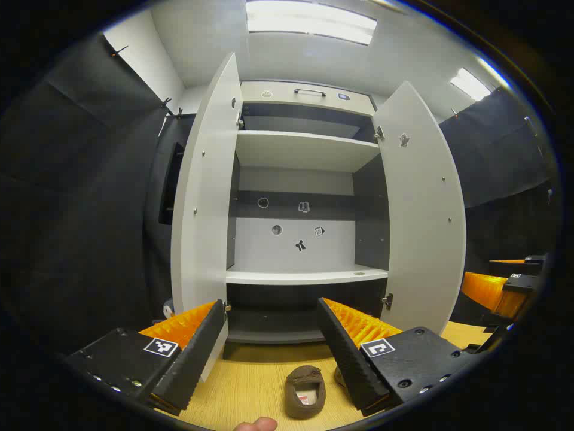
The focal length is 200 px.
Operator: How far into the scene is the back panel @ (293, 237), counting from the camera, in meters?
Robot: 0.72 m.
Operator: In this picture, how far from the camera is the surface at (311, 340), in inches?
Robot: I'd say 16 in.
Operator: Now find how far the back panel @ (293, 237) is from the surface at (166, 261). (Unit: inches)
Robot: roughly 25 in
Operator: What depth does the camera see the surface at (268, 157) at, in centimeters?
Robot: Close to 66 cm.
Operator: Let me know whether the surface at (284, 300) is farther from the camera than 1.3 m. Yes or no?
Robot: no
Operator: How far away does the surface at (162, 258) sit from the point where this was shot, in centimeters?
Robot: 78 cm, roughly.
